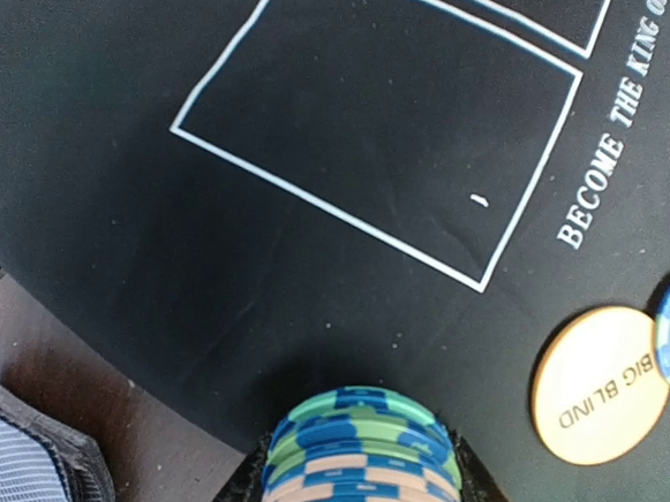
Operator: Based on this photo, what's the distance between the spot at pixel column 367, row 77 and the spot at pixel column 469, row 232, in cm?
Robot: I get 5.0 centimetres.
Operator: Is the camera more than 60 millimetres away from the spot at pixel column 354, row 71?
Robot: yes
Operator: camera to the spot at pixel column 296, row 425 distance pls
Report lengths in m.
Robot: Roughly 0.070 metres.
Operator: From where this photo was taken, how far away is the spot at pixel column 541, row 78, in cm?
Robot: It's about 9.0 centimetres away.
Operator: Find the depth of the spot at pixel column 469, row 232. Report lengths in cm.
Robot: I'd estimate 9.5 centimetres.
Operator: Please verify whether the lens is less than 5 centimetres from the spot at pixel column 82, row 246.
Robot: no
